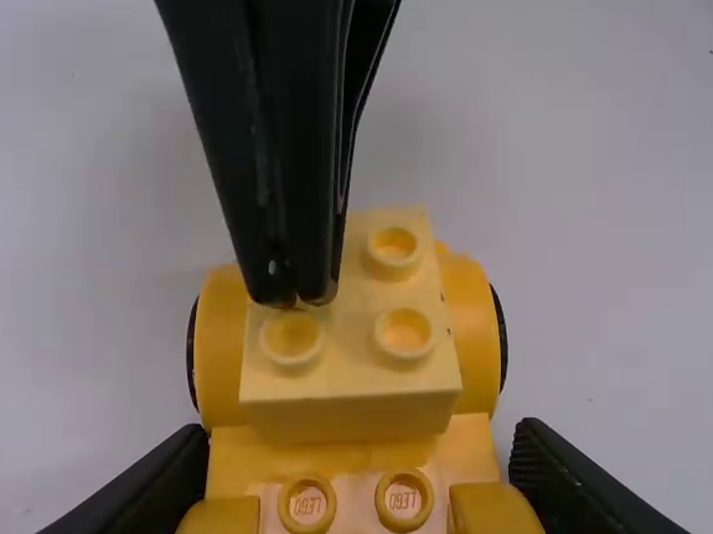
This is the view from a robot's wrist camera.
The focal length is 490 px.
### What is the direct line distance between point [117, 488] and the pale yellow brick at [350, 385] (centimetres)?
3.5 centimetres

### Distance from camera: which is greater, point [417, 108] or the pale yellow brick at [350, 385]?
point [417, 108]

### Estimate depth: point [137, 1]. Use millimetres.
210 millimetres

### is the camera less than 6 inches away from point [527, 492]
yes

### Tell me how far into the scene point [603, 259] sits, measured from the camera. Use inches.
5.3 inches

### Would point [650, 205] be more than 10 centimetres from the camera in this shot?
yes

